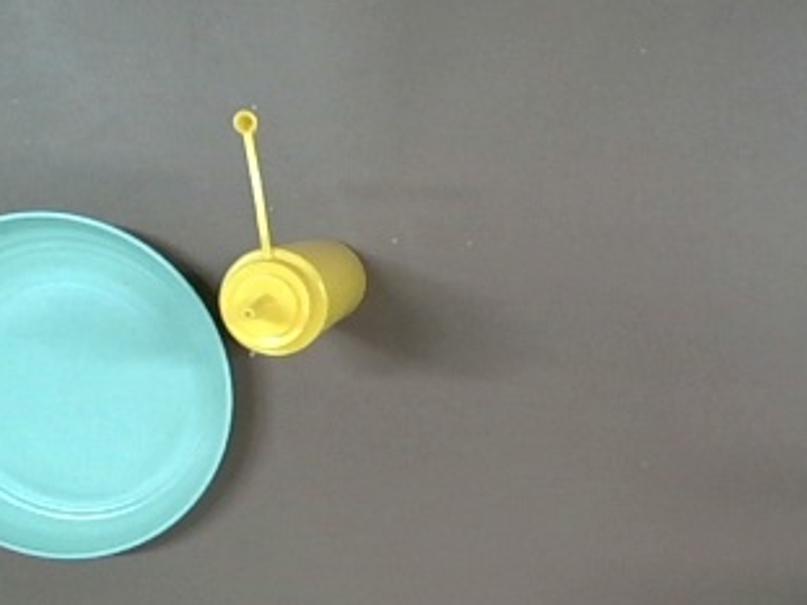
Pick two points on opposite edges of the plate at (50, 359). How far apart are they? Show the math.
Actual size ≈ 19.7 cm
Opposite edges: (54, 214), (54, 556)
Size in pixels = 556 − 214 = 342 px
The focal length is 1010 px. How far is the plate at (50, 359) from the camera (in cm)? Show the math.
Depth = focal length × actual size ÷ size in pixels = 1010 × 19.7 ÷ 342 = 58.2 cm
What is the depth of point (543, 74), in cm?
56.1
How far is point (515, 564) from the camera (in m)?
0.616
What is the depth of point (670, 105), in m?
0.566
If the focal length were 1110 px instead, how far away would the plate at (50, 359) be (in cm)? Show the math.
Depth = focal length × actual size ÷ size in pixels = 1110 × 19.7 ÷ 342 = 63.9 cm
